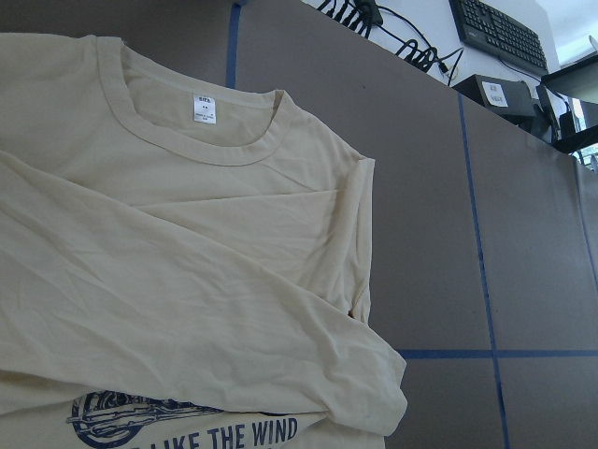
What's the camera depth reading for pixel (442, 126)?
Roughly 64 cm

What's the camera depth reading for the white neck label @ (205, 108)?
Roughly 39 cm

how far apart pixel (489, 328) and the white neck label @ (205, 108)
Roughly 45 cm

How far is pixel (489, 328) from me, looking through this camera?
Roughly 58 cm

What distance is pixel (198, 368) from the camera at?
Roughly 32 cm

